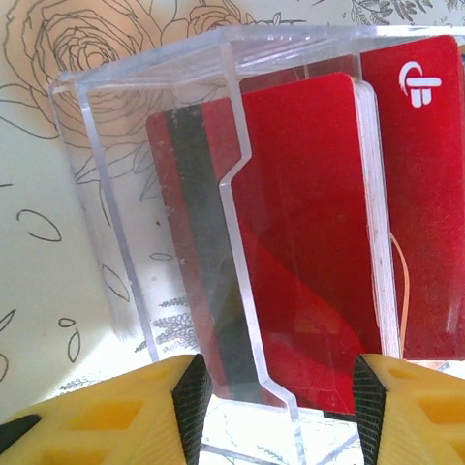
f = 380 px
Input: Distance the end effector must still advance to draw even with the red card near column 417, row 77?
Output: 0.03 m
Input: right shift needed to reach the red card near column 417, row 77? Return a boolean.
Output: true
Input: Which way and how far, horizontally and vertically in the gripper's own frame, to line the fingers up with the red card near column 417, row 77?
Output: right 0.03 m; up 0.07 m
